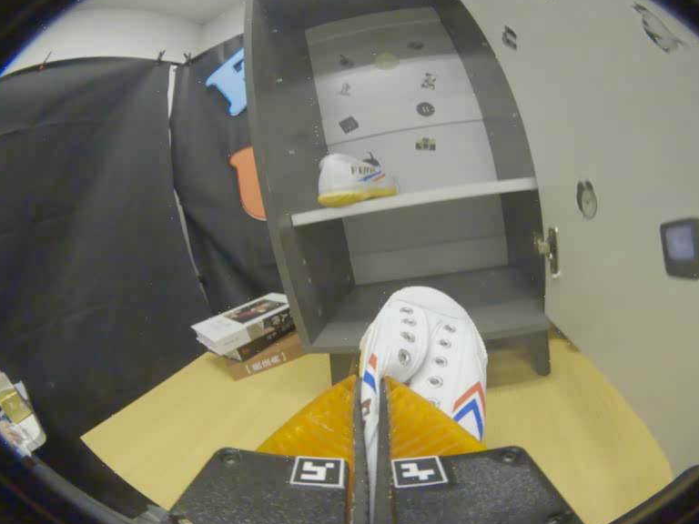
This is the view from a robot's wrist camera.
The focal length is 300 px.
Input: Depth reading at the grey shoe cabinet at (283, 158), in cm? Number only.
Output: 40.6
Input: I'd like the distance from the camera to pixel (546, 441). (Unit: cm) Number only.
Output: 22.3
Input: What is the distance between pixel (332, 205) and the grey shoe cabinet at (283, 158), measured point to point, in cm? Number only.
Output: 12.2
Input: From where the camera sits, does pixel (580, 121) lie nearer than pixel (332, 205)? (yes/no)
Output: yes
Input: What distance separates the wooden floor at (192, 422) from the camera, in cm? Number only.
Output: 40.8
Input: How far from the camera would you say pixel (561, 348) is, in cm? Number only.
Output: 37.8
